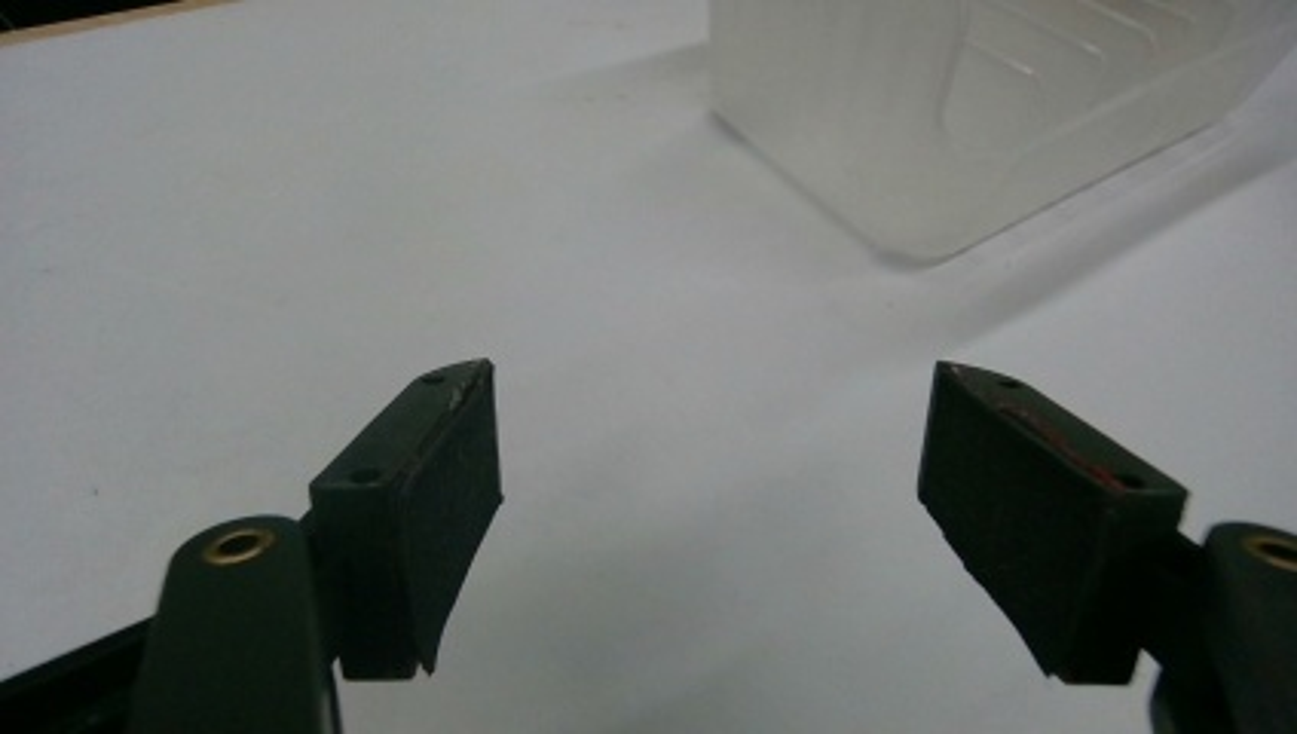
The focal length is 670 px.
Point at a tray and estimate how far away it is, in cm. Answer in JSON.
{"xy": [946, 139], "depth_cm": 18.5}
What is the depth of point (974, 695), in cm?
14.7
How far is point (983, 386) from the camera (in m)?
0.093
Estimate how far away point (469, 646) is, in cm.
15.1
